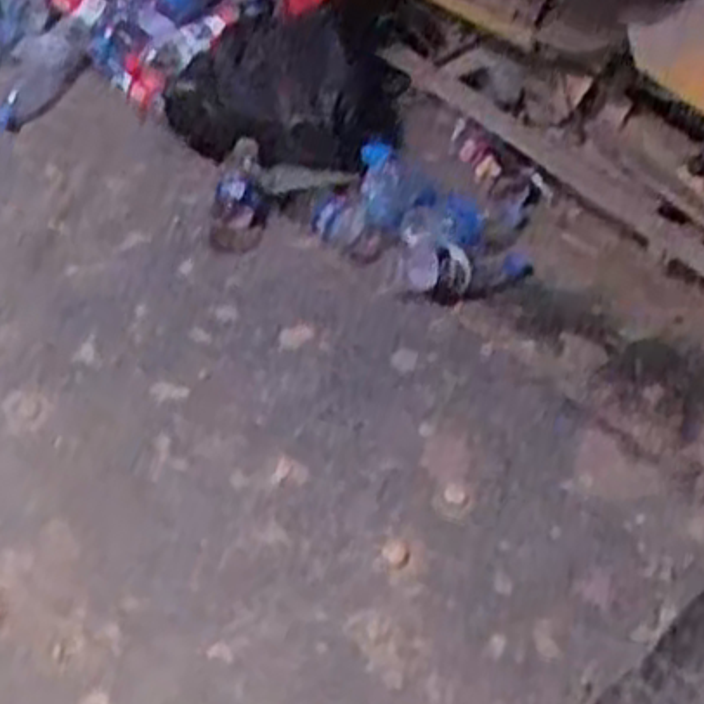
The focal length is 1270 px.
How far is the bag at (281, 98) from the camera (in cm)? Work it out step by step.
Opposite edges: (164, 97), (395, 98)
Physical size ~ 28.3 cm
Apparent size = sqrt((395 - 164)**2 + (98 - 97)**2) = 231 px
Distance = focal length * physical size / apparent size = 1270 * 28.3 / 231 = 155.6 cm
